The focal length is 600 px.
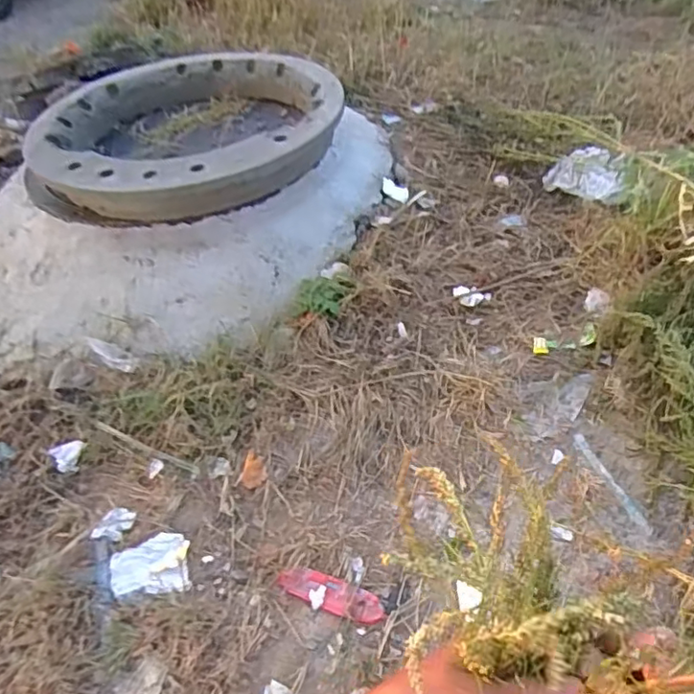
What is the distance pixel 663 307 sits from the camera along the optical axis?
118.2 cm

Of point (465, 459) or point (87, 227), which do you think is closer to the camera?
point (465, 459)

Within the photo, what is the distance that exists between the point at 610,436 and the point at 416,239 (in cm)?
63.1

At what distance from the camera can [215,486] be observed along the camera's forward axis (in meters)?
1.10

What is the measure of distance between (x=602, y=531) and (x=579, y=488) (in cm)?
8.6

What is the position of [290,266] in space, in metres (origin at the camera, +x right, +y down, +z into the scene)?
(-0.118, -0.170, 1.335)

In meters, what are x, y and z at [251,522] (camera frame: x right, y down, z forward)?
(-0.167, 0.312, 1.047)

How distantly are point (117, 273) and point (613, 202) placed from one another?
121.3 cm

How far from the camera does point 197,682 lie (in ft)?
2.83

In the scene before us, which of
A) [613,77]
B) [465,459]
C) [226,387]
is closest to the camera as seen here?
[465,459]

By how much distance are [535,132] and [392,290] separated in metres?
0.79

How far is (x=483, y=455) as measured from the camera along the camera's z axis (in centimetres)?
107.3

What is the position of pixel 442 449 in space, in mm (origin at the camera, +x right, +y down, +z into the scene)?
(180, 192, 1092)

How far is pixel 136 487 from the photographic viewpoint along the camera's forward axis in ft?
3.64

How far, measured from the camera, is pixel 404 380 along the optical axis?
119.1 cm

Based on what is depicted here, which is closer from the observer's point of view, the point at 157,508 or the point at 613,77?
the point at 157,508

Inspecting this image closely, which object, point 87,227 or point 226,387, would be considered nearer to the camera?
point 226,387

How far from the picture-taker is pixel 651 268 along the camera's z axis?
1.28 metres

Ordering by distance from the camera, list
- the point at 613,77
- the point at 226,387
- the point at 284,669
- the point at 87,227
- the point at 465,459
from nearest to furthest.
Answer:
the point at 284,669 < the point at 465,459 < the point at 226,387 < the point at 87,227 < the point at 613,77

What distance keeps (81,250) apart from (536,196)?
1.07 meters

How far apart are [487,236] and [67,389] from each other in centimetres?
98.0

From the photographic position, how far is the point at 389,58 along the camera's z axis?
221.3cm

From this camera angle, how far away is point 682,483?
98.2 centimetres
